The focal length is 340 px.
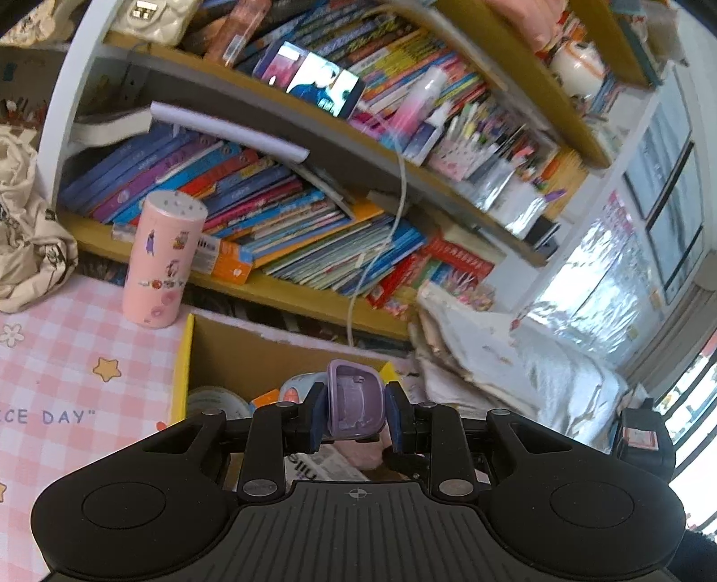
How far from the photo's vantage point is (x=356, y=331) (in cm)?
67.4

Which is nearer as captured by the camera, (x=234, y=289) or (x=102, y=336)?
(x=102, y=336)

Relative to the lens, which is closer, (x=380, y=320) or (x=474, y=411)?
(x=474, y=411)

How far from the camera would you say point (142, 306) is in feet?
1.172

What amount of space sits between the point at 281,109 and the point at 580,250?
1253 millimetres

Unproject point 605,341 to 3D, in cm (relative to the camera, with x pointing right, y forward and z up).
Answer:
(172.7, 188.7, -22.5)

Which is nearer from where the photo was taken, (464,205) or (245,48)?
(245,48)

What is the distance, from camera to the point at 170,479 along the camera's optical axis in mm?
56

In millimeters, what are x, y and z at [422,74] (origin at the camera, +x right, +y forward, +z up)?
(100, 431, 375)

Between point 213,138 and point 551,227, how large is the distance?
64.6 centimetres

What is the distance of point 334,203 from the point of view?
1.787 feet

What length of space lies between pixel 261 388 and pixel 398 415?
11.02 inches

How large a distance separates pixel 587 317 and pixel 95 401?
1999 mm

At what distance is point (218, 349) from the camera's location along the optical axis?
311mm

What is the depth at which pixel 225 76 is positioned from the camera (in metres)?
0.310

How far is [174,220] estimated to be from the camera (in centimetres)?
31.5

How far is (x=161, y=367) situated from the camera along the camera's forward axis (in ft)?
1.135

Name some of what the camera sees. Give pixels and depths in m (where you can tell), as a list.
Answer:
- pink sticker-covered cylinder [164,260]: 0.335 m
- white cable [398,215]
- pink chequered cloth [67,381]
- small purple rounded-square tub [354,381]: 0.141 m
